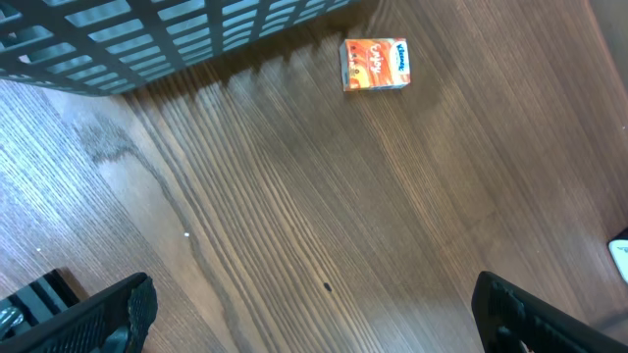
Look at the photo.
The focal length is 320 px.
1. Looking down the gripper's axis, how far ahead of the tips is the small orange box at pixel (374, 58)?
296 mm
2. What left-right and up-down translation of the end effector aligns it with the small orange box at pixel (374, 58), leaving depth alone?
right 65 mm, up 36 mm
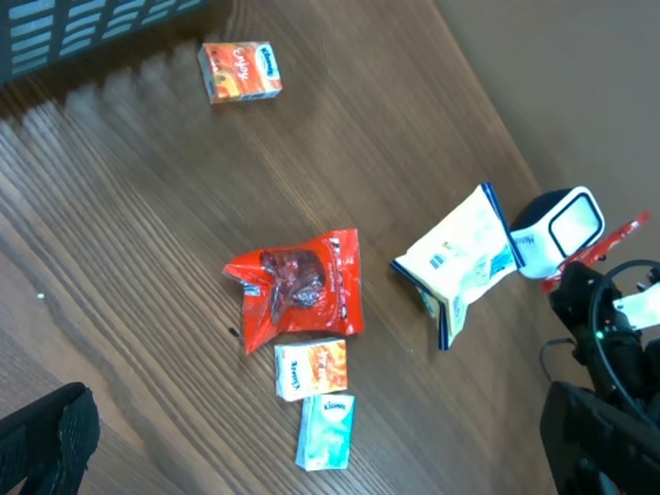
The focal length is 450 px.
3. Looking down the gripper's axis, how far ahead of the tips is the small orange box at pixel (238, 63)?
400 mm
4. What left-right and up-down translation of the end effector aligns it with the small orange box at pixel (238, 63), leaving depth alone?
left 80 mm, up 43 mm
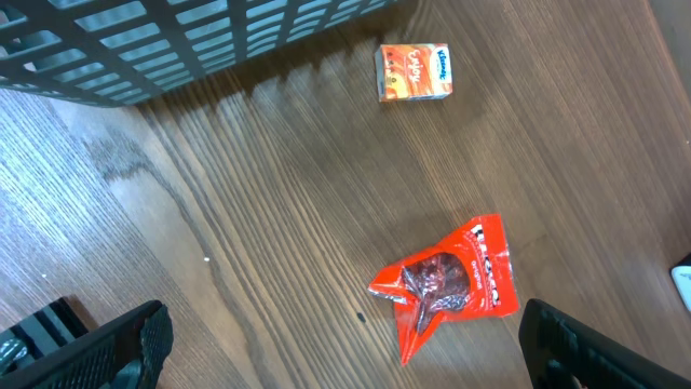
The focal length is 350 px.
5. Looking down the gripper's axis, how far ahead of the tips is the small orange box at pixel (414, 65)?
297 mm
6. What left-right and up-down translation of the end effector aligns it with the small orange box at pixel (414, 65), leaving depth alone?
right 67 mm, up 35 mm
